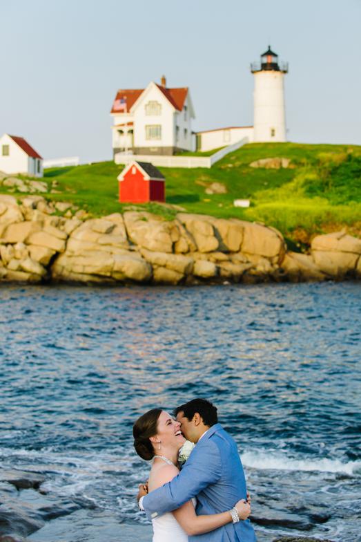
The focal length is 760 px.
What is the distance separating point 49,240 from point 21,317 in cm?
1477

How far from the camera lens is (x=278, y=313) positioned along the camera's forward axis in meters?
40.0

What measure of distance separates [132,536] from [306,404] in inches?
410

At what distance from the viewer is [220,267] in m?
54.3

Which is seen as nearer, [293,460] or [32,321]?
[293,460]

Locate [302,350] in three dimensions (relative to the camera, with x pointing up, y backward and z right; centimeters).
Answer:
(-307, -2959, 475)

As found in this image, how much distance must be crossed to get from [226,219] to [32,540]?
48.6 meters

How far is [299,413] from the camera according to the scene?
64.7ft

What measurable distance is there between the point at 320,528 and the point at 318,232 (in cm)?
5229

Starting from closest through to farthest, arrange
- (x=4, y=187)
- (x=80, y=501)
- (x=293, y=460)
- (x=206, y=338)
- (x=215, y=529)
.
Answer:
(x=215, y=529), (x=80, y=501), (x=293, y=460), (x=206, y=338), (x=4, y=187)

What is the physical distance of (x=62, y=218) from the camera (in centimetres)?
5534

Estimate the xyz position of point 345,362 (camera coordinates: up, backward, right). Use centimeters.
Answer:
(-321, -2673, 579)

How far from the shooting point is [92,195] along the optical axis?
63969 millimetres

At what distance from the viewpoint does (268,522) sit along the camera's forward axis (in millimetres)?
11719

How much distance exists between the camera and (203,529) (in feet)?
21.1

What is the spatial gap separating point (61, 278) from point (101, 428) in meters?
35.0

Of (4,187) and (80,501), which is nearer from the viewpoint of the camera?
(80,501)

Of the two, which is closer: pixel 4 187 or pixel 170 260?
pixel 170 260

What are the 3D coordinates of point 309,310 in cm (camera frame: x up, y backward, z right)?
(-212, -4131, 700)

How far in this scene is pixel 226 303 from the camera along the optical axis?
4400 centimetres

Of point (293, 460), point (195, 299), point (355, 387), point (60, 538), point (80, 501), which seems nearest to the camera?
point (60, 538)

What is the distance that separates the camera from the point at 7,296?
46.4 metres

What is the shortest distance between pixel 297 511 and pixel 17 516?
4464mm
